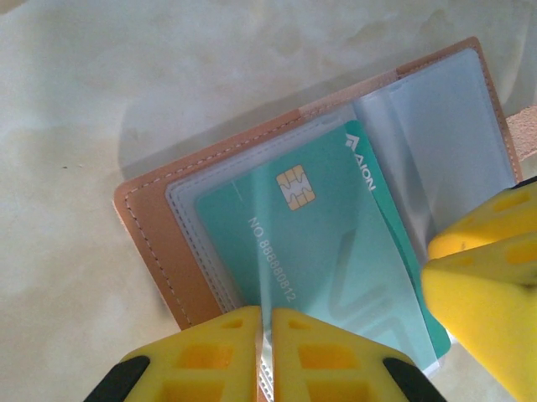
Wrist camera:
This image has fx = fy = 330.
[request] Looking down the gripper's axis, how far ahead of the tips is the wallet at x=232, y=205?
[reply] Approximately 12mm
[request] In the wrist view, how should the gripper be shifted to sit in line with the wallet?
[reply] Left by 9mm / up by 32mm
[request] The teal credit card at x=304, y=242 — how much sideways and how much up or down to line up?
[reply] Right by 11mm / up by 20mm
